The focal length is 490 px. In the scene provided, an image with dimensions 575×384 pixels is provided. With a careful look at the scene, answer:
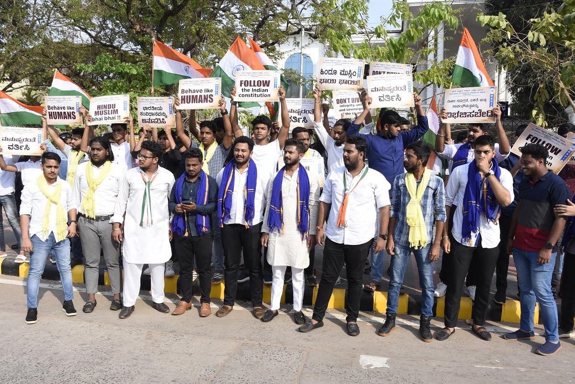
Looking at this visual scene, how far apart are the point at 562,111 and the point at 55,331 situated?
1207 cm

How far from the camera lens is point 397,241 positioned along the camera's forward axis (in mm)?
5078

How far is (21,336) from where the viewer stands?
4.81m

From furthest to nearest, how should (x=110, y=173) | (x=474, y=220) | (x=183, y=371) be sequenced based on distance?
(x=110, y=173)
(x=474, y=220)
(x=183, y=371)

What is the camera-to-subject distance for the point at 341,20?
11.9m

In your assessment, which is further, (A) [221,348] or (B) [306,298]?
(B) [306,298]

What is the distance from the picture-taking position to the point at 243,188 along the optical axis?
5484 millimetres

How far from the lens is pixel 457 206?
16.6 ft

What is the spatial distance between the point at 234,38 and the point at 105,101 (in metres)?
7.72

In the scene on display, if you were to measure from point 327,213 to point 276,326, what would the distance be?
1.33m

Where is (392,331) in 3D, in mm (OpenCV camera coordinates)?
(1101, 1472, 5160)

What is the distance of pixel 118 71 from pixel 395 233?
9538 millimetres

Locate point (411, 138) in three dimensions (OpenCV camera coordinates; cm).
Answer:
(158, -67, 622)

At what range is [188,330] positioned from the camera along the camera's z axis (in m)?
5.11

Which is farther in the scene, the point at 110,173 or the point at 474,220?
the point at 110,173

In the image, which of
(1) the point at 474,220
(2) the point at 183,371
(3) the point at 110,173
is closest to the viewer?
(2) the point at 183,371

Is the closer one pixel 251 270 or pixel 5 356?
pixel 5 356

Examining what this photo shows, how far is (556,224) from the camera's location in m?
4.59

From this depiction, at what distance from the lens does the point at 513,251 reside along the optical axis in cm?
503

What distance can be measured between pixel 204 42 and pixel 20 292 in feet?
29.2

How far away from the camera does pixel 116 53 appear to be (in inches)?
580

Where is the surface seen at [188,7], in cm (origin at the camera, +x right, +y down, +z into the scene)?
(-285, -530, 1412)

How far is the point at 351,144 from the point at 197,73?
3864mm
